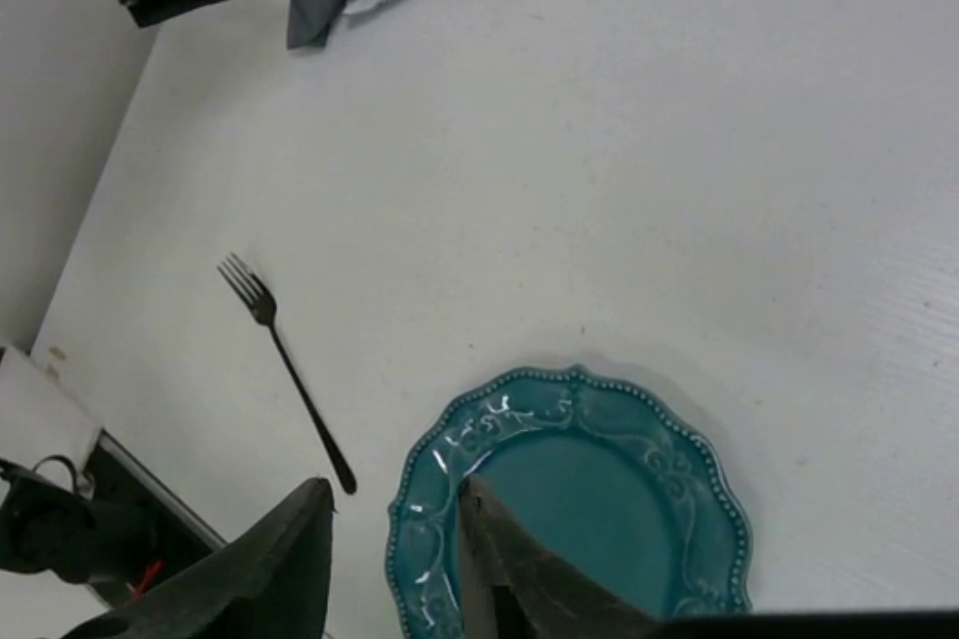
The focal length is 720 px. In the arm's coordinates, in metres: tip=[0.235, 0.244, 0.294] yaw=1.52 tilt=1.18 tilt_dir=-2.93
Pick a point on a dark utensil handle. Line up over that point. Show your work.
Dark utensil handle: at (344, 472)
Spot straight below the gripper: (687, 527)
Error right in the image: about -0.224 m
Error up in the image: about 0.046 m
Image right, in the arm's axes = (cos(yaw), sin(yaw)) = (cos(1.52), sin(1.52)) = (0.051, 0.999)
Image up, in the arm's axes = (-sin(yaw), cos(yaw)) = (-0.999, 0.051)
Move = error right * image right + error up * image up = -0.224 * (0.051, 0.999) + 0.046 * (-0.999, 0.051) = (-0.057, -0.221) m
New position = tip + move = (0.235, 0.244) + (-0.057, -0.221) = (0.178, 0.023) m
Distance to move = sqrt((-0.057)^2 + (-0.221)^2) = 0.228 m
Lined up before the move (within 0.02 m)? 0.228 >= 0.02, so no
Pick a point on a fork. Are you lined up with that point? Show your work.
Fork: at (246, 284)
Spot straight below the gripper: (687, 527)
Error right in the image: about -0.315 m
Error up in the image: about 0.199 m
Image right, in the arm's axes = (cos(yaw), sin(yaw)) = (cos(1.52), sin(1.52)) = (0.051, 0.999)
Image up, in the arm's axes = (-sin(yaw), cos(yaw)) = (-0.999, 0.051)
Move = error right * image right + error up * image up = -0.315 * (0.051, 0.999) + 0.199 * (-0.999, 0.051) = (-0.215, -0.305) m
New position = tip + move = (0.235, 0.244) + (-0.215, -0.305) = (0.020, -0.061) m
Distance to move = sqrt((-0.215)^2 + (-0.305)^2) = 0.373 m
Lined up (within 0.02 m)? 0.373 >= 0.02, so no
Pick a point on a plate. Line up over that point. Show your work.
Plate: at (619, 488)
Spot straight below the gripper: (687, 527)
Error right in the image: about -0.034 m
Error up in the image: about 0.021 m
Image right, in the arm's axes = (cos(yaw), sin(yaw)) = (cos(1.52), sin(1.52)) = (0.051, 0.999)
Image up, in the arm's axes = (-sin(yaw), cos(yaw)) = (-0.999, 0.051)
Move = error right * image right + error up * image up = -0.034 * (0.051, 0.999) + 0.021 * (-0.999, 0.051) = (-0.023, -0.033) m
New position = tip + move = (0.235, 0.244) + (-0.023, -0.033) = (0.212, 0.211) m
Distance to move = sqrt((-0.023)^2 + (-0.033)^2) = 0.040 m
Lined up before the move (within 0.02 m)? 0.040 >= 0.02, so no
